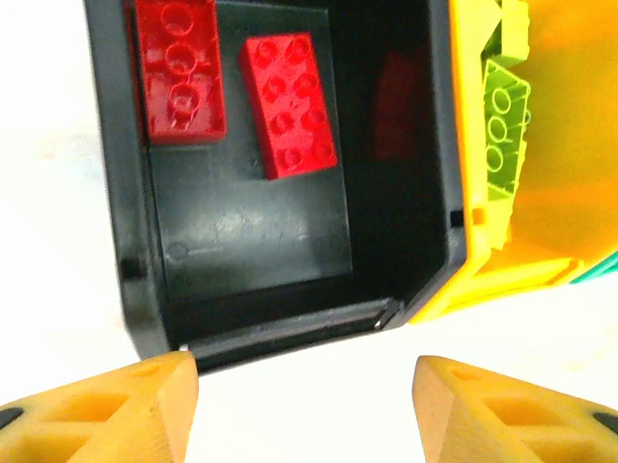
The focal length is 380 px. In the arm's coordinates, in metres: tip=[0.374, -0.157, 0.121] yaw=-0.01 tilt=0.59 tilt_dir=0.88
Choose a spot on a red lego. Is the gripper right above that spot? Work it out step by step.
Red lego: at (277, 63)
Where the gripper would land: (237, 313)
Gap right in the image ~ 0.019 m
Gap up in the image ~ 0.113 m
Image right, in the arm's axes = (cos(yaw), sin(yaw)) = (cos(-0.01), sin(-0.01)) = (1.000, -0.010)
Image up, in the arm's axes = (-sin(yaw), cos(yaw)) = (0.010, 1.000)
Move = gap right * image right + gap up * image up = 0.019 * (1.000, -0.010) + 0.113 * (0.010, 1.000) = (0.020, 0.113) m
Goal = tip + move = (0.374, -0.157) + (0.020, 0.113) = (0.394, -0.044) m
Length of the move = sqrt(0.020**2 + 0.113**2) = 0.115 m
Lined up (within 0.02 m)? 0.115 >= 0.02, so no
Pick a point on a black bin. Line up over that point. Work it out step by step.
Black bin: at (243, 267)
Where the gripper would land: (237, 313)
Gap right in the image ~ 0.010 m
Gap up in the image ~ 0.017 m
Image right, in the arm's axes = (cos(yaw), sin(yaw)) = (cos(-0.01), sin(-0.01)) = (1.000, -0.010)
Image up, in the arm's axes = (-sin(yaw), cos(yaw)) = (0.010, 1.000)
Move = gap right * image right + gap up * image up = 0.010 * (1.000, -0.010) + 0.017 * (0.010, 1.000) = (0.010, 0.017) m
Goal = tip + move = (0.374, -0.157) + (0.010, 0.017) = (0.384, -0.140) m
Length of the move = sqrt(0.010**2 + 0.017**2) = 0.01972 m
Already lined up (within 0.02 m)? 0.01972 < 0.02, so yes
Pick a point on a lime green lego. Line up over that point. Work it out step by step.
Lime green lego: at (507, 47)
Where the gripper would land: (237, 313)
Gap right in the image ~ 0.145 m
Gap up in the image ~ 0.137 m
Image right, in the arm's axes = (cos(yaw), sin(yaw)) = (cos(-0.01), sin(-0.01)) = (1.000, -0.010)
Image up, in the arm's axes = (-sin(yaw), cos(yaw)) = (0.010, 1.000)
Move = gap right * image right + gap up * image up = 0.145 * (1.000, -0.010) + 0.137 * (0.010, 1.000) = (0.146, 0.136) m
Goal = tip + move = (0.374, -0.157) + (0.146, 0.136) = (0.520, -0.021) m
Length of the move = sqrt(0.146**2 + 0.136**2) = 0.200 m
Already lined up (within 0.02 m)? 0.200 >= 0.02, so no
